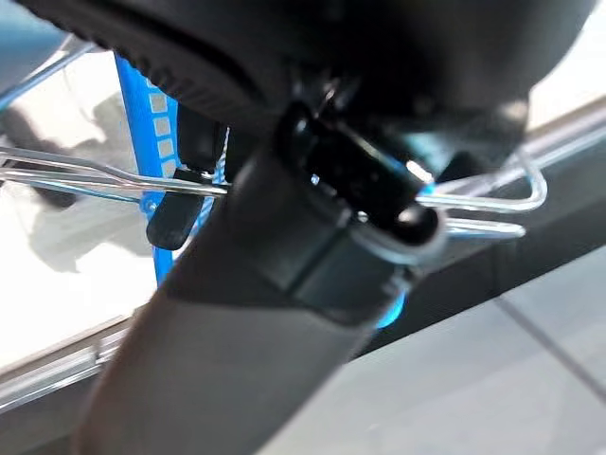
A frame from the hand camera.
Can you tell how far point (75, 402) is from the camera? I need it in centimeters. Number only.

52.0

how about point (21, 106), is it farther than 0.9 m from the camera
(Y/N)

N.

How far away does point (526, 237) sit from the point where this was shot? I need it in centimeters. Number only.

56.9

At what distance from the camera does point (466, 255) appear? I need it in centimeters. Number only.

55.5

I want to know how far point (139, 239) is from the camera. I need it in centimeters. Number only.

53.6

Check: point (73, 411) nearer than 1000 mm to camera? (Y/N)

Y.

